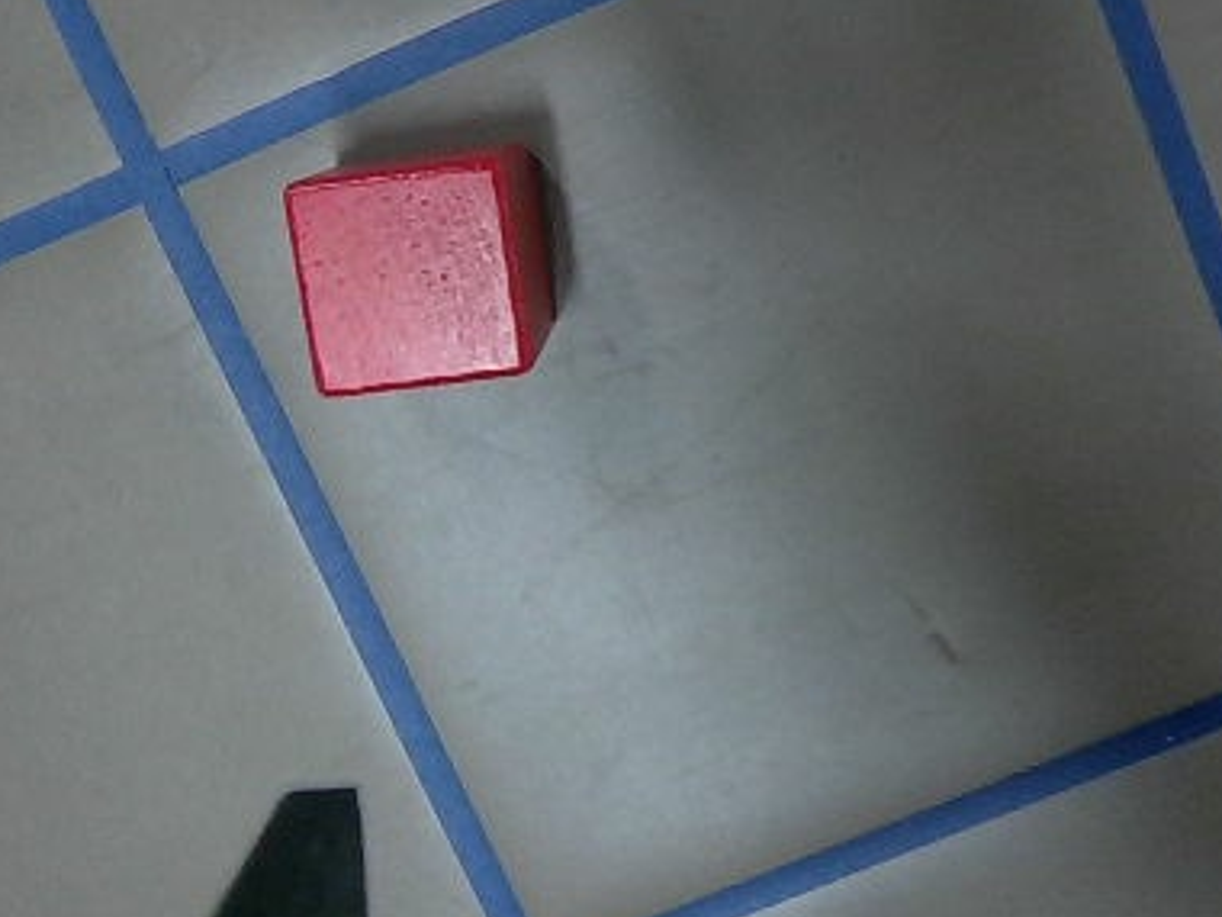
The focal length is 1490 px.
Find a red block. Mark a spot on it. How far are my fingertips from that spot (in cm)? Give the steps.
Where the fingertips would meet: at (828, 814), depth ≈ 16.0 cm
Red block: at (422, 255), depth ≈ 32.8 cm
Ahead = object depth - fingertip depth = 32.8 - 16.0 = 16.8 cm
Right of the fingertips ≈ -7.6 cm
Down from the fingertips ≈ -6.3 cm
Total distance = √(ahead² + right² + down²) = √(16.8² + (-7.6)² + (-6.3)²) = 19.5 cm
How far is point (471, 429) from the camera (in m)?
0.385
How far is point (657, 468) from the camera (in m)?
0.386
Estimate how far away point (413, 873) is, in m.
0.404
